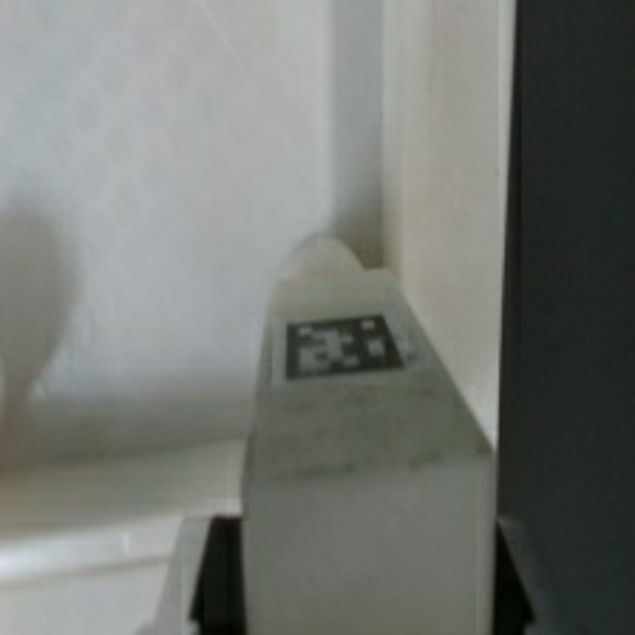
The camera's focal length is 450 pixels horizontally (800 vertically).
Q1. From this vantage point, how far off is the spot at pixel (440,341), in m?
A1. Around 0.119 meters.

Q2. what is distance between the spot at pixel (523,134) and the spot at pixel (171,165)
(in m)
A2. I'd say 0.108 meters.

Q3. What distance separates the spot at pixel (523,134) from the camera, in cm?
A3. The camera is 14.0 centimeters from the spot at pixel (523,134).

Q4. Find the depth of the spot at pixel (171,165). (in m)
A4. Roughly 0.133 meters from the viewpoint.

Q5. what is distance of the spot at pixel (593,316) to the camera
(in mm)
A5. Its depth is about 151 millimeters.

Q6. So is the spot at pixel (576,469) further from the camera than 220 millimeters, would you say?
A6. No

